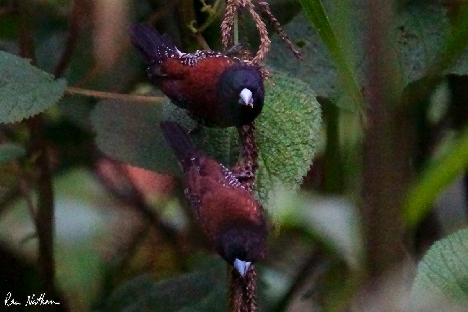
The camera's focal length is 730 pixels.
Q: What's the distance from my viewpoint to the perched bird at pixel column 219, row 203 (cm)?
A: 39.5
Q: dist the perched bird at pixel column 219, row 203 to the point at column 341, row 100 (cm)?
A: 8.5
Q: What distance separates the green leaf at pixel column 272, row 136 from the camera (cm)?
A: 35.8
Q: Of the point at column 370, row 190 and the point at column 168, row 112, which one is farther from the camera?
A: point at column 168, row 112
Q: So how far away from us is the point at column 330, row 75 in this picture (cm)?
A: 39.4
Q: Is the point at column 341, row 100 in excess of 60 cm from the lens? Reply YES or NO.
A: NO
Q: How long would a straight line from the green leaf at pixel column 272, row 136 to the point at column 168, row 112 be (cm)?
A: 7.8
